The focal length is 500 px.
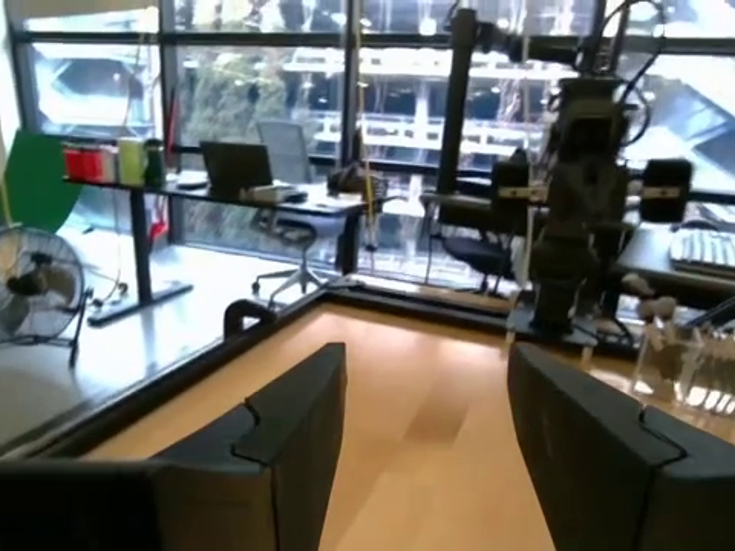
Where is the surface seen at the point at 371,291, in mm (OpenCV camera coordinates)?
(8, 28, 864)

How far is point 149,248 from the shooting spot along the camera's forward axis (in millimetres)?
3134

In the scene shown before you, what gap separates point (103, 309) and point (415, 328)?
2.71 metres

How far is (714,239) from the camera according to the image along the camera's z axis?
1.14 meters

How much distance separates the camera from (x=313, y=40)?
11.226 feet

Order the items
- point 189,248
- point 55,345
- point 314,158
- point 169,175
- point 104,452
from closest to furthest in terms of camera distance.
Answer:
point 104,452 < point 55,345 < point 169,175 < point 314,158 < point 189,248

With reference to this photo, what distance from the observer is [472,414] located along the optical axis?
20.87 inches

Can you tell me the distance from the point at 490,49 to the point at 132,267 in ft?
9.91

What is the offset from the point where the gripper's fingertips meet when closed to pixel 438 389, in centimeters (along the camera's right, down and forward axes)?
(6.9, 11.4, 46.9)

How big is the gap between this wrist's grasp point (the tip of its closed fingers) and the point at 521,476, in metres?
0.38

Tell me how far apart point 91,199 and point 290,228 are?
1.84 meters

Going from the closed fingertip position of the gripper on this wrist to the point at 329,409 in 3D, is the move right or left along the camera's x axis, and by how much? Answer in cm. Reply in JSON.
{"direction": "left", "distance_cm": 2.1}

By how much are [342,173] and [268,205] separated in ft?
1.62

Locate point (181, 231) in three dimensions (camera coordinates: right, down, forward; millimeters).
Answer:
(-1542, -362, 4184)

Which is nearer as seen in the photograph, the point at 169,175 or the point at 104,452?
the point at 104,452

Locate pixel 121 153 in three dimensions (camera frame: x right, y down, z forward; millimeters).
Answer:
(-1202, -597, 2472)

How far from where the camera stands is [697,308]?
86.5cm

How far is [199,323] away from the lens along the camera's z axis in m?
2.92

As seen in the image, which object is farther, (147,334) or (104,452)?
(147,334)

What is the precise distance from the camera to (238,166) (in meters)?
2.48

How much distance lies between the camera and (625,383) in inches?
24.10

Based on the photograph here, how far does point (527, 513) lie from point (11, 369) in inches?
101.39

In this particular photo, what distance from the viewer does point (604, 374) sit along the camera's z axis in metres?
0.64

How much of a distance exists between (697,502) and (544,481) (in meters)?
0.04

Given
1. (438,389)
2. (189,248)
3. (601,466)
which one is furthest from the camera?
(189,248)

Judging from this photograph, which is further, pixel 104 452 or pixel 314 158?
pixel 314 158

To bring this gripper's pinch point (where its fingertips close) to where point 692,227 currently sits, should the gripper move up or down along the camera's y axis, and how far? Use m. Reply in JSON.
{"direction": "up", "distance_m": 0.146}
